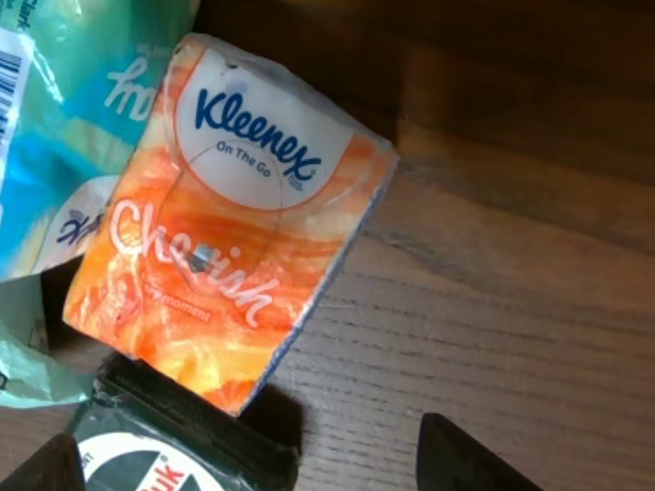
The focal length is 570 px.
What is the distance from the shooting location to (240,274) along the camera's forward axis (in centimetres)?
12.5

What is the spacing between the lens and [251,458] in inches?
6.00

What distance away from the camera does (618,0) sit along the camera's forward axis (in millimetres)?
135

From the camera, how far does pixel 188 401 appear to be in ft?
0.508

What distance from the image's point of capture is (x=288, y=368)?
0.162 meters

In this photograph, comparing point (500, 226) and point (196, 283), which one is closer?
point (196, 283)

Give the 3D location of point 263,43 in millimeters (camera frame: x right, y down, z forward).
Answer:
(-16, -49, 141)

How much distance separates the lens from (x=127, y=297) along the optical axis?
0.128 metres

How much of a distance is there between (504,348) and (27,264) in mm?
118

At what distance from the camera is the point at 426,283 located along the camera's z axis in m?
0.153

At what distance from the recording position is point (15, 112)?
0.097 meters

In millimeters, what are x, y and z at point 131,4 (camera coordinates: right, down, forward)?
(-36, -44, 101)

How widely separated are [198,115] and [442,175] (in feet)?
0.203

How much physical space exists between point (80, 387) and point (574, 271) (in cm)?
12.7

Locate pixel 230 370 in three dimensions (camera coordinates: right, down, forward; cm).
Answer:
(-2.3, 2.9, 13.2)

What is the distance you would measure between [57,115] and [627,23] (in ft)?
0.397

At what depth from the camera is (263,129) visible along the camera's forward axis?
12.0cm

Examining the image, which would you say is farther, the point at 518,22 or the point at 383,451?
the point at 383,451

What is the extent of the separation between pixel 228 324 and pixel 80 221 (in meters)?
0.040

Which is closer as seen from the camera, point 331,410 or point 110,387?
point 110,387

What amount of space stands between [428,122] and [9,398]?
0.123 m
